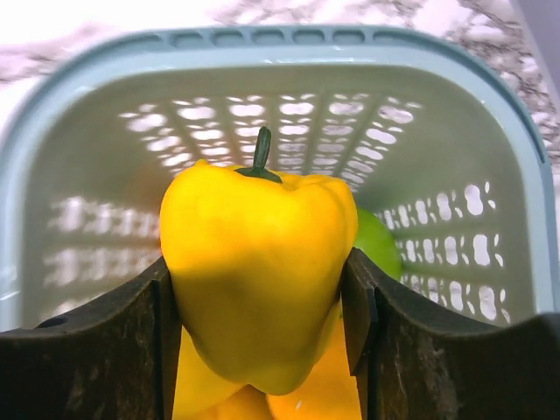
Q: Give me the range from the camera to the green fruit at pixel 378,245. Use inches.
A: 8.5 in
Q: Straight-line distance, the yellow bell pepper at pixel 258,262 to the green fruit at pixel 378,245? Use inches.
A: 5.1 in
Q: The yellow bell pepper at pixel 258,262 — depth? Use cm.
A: 10.6 cm
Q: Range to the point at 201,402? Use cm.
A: 17.7 cm
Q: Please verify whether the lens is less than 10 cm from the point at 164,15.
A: no
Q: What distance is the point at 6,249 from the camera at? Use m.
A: 0.117 m
